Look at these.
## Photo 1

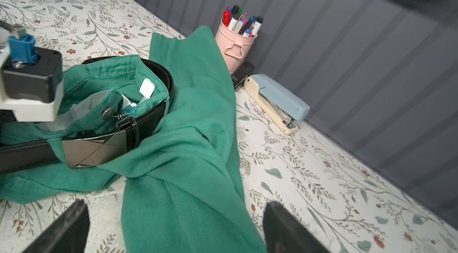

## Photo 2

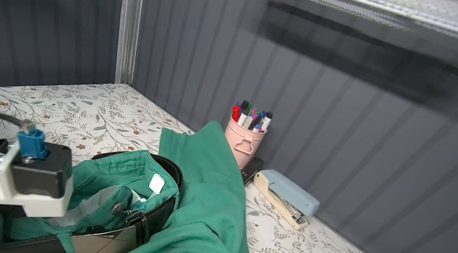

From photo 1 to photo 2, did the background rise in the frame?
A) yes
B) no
B
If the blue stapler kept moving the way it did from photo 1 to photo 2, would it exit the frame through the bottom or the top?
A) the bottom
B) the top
A
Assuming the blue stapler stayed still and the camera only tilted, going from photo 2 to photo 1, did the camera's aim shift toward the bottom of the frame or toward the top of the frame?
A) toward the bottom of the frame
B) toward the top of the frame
A
